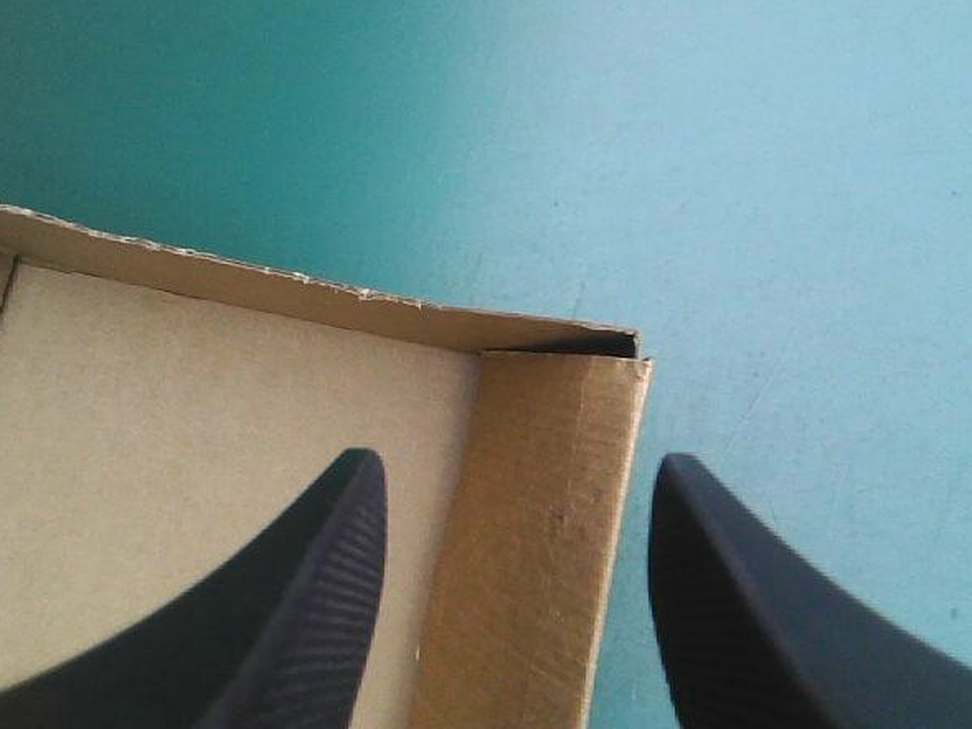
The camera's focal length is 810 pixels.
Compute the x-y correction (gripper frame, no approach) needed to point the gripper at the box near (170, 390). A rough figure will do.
Move 13 centimetres to the left and 8 centimetres down.
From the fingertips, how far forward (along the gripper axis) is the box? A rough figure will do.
18 centimetres or so.
